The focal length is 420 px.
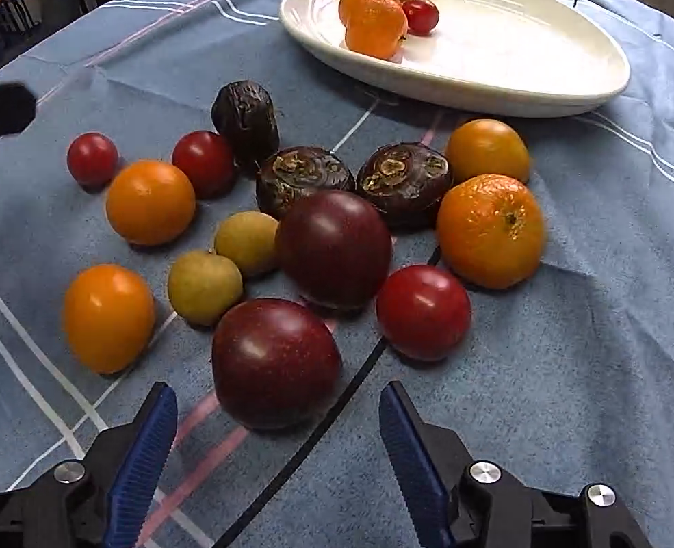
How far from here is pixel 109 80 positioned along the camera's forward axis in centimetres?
26.5

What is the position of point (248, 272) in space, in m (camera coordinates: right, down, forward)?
(-0.033, -0.001, 0.155)

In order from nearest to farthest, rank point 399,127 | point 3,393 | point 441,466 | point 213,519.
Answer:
point 441,466 → point 213,519 → point 3,393 → point 399,127

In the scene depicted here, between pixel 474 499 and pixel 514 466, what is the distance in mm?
57

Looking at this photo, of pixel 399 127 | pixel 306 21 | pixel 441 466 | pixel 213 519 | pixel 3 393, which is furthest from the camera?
pixel 306 21

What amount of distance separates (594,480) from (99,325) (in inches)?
6.88

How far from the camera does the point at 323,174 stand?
0.562 ft

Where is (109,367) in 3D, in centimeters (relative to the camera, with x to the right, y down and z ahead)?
(-7.9, 3.3, 12.9)

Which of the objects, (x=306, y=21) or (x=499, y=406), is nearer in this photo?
(x=499, y=406)

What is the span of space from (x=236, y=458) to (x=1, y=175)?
0.845ft

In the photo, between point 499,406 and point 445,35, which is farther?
point 445,35

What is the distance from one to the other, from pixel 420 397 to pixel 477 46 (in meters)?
0.256

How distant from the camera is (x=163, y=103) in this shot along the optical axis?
0.242 metres

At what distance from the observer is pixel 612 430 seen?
114mm

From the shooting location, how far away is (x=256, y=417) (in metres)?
0.111

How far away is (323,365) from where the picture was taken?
0.372ft

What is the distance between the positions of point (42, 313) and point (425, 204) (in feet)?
0.560

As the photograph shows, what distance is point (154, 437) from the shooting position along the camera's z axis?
91 mm

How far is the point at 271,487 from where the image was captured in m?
0.115

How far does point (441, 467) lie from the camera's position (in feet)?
0.260

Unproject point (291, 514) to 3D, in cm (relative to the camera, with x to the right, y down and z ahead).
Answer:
(-1.1, 7.1, 10.9)

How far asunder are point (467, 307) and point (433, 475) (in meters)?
0.063

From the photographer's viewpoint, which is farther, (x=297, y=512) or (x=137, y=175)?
(x=137, y=175)
